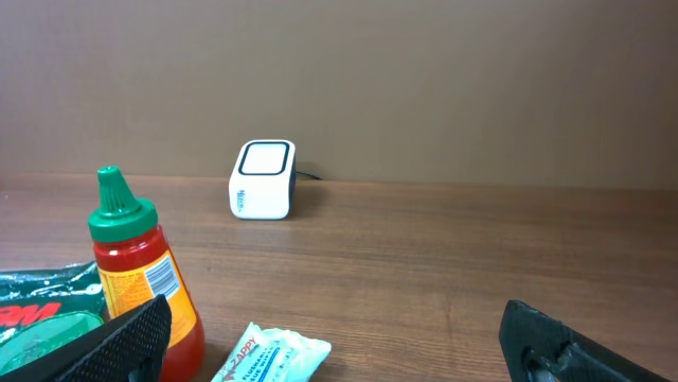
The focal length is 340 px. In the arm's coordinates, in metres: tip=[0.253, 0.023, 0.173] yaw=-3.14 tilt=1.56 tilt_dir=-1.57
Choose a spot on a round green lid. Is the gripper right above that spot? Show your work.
Round green lid: at (123, 219)
Going straight down, the gripper lands: below the picture
Offset right in the picture ≈ -0.138 m
Offset up in the picture ≈ 0.119 m
Picture right, in the arm's axes = (cos(yaw), sin(yaw)) = (cos(-3.14), sin(-3.14)) = (-1.000, -0.002)
Picture up, in the arm's axes = (-sin(yaw), cos(yaw)) = (0.002, -1.000)
Move = offset right × picture right + offset up × picture up = -0.138 × (-1.000, -0.002) + 0.119 × (0.002, -1.000) = (0.138, -0.119) m
Goal = tip + move = (0.253, 0.023) + (0.138, -0.119) = (0.391, -0.096) m
Distance to move = √(0.138² + (-0.119)²) = 0.182 m
Lined up (within 0.02 m)? 0.182 ≥ 0.02, so no
